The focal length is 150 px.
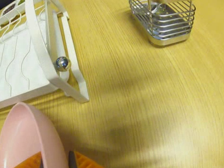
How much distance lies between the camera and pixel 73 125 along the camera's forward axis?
7.78 inches

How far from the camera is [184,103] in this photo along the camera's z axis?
178mm

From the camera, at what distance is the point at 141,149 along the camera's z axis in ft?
0.543

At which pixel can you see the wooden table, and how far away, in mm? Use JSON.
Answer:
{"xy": [156, 105], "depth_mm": 185}

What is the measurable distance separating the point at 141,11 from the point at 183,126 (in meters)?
0.196

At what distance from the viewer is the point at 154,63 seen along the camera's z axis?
0.212 m

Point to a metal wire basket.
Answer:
(160,9)

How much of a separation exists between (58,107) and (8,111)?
111 mm

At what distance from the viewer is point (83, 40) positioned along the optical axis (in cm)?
26.4

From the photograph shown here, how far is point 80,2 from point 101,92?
0.279m

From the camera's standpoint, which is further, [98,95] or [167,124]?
[98,95]

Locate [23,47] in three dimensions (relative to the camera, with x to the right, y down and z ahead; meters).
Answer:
(-0.183, -0.097, 0.285)

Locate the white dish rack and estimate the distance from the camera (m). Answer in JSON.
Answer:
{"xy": [5, 63], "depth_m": 0.280}

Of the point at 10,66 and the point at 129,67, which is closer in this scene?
the point at 129,67

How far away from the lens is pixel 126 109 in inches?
7.52

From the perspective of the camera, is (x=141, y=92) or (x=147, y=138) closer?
(x=147, y=138)

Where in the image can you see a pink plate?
(24,143)

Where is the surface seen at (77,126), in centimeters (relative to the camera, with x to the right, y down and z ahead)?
(-4.4, 6.5, 19.6)

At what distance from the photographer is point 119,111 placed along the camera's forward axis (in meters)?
0.191

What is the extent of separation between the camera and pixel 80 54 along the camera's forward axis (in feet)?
0.823

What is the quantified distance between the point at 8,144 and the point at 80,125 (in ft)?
0.407
